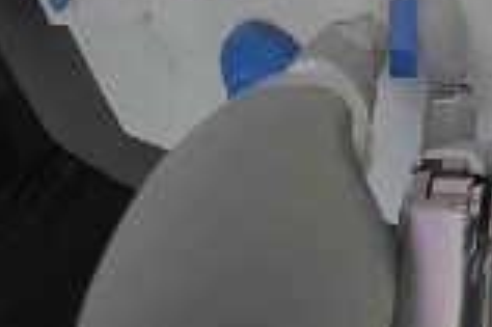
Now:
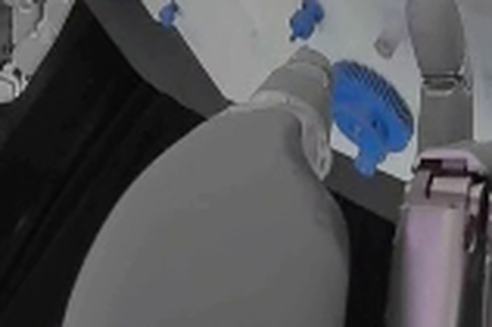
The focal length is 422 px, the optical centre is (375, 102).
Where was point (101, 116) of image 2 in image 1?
[11, 194]
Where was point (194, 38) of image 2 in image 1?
[90, 51]
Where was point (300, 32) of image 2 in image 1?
out of view
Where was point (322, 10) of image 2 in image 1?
out of view
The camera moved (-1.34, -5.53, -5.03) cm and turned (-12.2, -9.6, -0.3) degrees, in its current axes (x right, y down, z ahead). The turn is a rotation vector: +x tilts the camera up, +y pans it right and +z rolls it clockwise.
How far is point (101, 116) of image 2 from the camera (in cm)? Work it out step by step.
Match in image 1: (11, 194)
Lens distortion: too large to triangulate
Depth by eye ~ 125.2 cm
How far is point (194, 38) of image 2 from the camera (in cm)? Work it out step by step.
Match in image 1: (90, 51)
Lens distortion: too large to triangulate
Depth by eye ~ 37.7 cm
